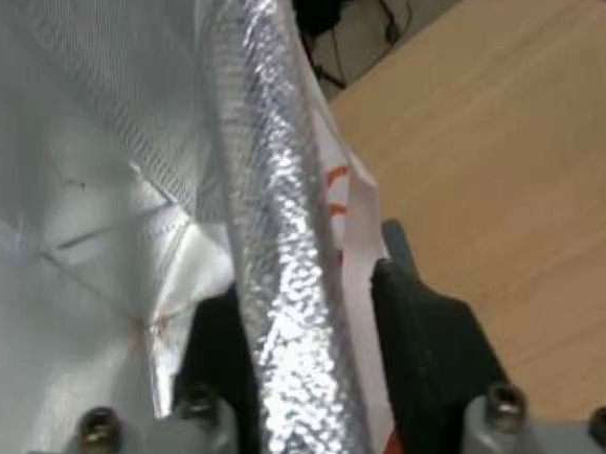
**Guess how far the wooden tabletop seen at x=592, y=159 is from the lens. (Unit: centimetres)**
Approximately 40.6 centimetres.

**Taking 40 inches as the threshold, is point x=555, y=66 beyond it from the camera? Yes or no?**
no

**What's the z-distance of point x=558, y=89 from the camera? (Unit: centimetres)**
Looks like 47.0 centimetres.

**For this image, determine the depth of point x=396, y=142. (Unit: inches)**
Somewhere near 22.1 inches.

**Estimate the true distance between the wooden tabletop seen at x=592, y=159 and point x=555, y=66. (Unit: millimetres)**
That's roughly 109 millimetres.

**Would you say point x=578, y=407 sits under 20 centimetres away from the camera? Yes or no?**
no

